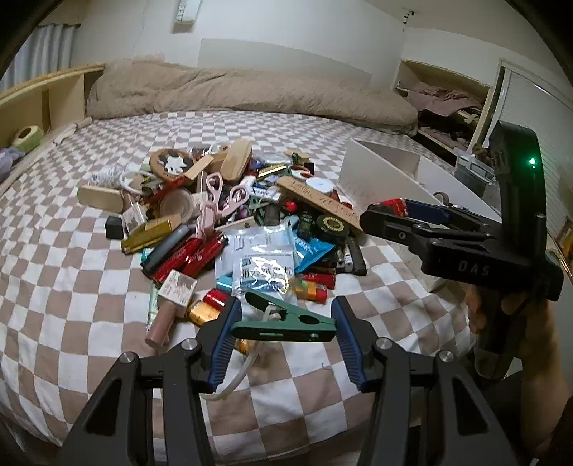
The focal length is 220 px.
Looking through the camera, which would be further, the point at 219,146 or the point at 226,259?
the point at 219,146

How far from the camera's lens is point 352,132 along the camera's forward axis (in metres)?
0.911

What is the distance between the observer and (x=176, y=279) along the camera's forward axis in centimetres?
20.1

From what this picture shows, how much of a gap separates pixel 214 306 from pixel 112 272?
140 millimetres

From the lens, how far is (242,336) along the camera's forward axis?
0.313ft

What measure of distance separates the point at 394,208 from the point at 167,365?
7.87 inches

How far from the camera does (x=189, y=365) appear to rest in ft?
0.216

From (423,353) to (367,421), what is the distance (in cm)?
10.7

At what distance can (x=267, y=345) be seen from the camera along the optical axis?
18.7cm

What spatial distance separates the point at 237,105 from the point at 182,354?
1063 millimetres

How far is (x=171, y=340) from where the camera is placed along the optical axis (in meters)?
0.172

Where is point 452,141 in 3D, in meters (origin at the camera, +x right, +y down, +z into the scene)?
(1.083, -0.673, 0.995)

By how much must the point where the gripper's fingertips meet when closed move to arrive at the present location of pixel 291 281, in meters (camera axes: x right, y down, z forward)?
(0.008, 0.002, 0.093)

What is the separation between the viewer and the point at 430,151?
3.529 feet

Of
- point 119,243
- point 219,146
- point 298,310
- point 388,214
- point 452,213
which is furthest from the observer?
point 219,146

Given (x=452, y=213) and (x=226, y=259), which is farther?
(x=226, y=259)

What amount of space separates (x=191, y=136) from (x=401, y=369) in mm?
695

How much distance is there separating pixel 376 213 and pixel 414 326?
6.64 inches

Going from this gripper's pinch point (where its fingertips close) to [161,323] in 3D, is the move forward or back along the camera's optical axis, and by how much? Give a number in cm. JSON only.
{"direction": "forward", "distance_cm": 2.9}

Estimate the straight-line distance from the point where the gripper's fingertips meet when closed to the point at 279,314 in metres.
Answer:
0.019

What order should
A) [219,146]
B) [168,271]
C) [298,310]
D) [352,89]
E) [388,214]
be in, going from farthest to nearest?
[352,89]
[219,146]
[168,271]
[388,214]
[298,310]

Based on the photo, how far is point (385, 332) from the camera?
0.697 ft

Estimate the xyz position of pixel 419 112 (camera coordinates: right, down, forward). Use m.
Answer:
(0.916, -0.908, 1.085)

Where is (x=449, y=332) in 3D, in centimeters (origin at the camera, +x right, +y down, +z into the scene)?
(22.5, 11.7, 22.0)

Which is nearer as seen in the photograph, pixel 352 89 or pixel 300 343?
pixel 300 343

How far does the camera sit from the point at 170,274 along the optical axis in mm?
202

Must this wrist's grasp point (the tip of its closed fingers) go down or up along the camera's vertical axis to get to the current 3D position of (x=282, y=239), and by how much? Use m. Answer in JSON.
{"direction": "up", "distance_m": 0.043}
